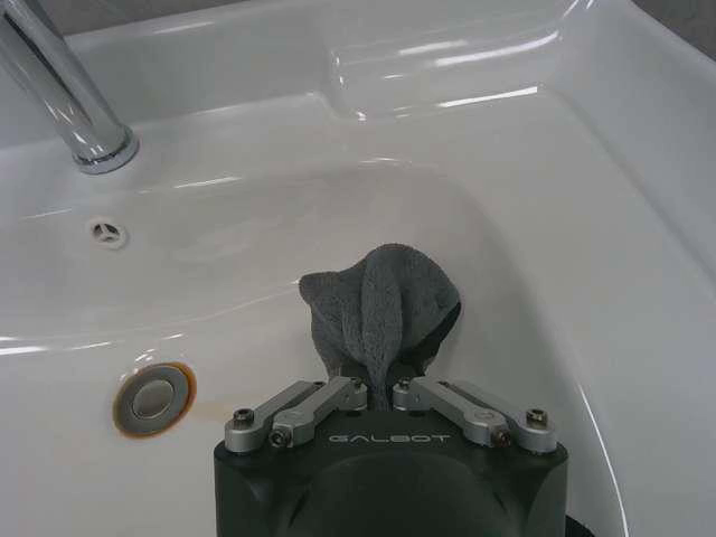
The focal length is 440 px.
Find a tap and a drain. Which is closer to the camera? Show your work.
Tap: at (36, 55), depth ≈ 27.5 cm
Drain: at (107, 234), depth ≈ 33.4 cm
Comparison: 27.5 < 33.4
Answer: tap
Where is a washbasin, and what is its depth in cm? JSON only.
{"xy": [496, 137], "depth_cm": 29.8}
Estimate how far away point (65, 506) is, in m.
0.311
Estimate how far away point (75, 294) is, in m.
0.364
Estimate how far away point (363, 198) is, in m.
0.316
